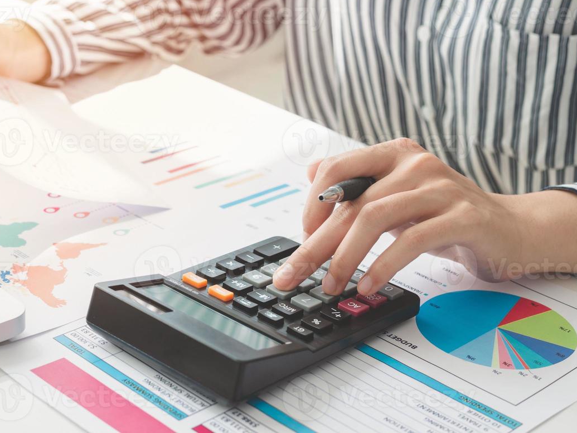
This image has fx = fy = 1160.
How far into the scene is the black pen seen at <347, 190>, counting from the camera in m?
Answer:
0.579 metres
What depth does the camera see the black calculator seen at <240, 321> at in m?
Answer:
0.518 metres
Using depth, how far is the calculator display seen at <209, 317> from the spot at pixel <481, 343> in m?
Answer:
0.128 metres
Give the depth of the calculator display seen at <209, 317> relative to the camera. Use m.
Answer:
0.517 metres
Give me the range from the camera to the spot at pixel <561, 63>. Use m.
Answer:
0.842 metres
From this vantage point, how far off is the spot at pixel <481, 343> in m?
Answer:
0.534 metres
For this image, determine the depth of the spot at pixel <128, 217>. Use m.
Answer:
0.655 metres
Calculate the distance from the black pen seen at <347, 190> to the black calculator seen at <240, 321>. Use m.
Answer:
0.100 metres
